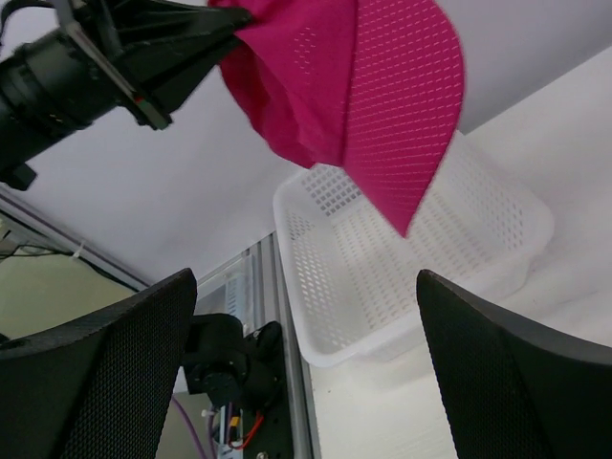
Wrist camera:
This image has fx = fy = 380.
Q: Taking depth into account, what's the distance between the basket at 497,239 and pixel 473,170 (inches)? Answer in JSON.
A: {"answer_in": 3.3}
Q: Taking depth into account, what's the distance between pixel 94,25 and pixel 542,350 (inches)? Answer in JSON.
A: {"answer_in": 10.8}
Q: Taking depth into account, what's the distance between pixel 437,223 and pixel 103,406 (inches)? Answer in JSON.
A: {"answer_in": 19.0}
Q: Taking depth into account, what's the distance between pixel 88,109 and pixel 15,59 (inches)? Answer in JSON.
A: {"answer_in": 1.9}
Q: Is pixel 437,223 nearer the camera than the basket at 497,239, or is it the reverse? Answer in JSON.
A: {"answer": "basket at 497,239"}
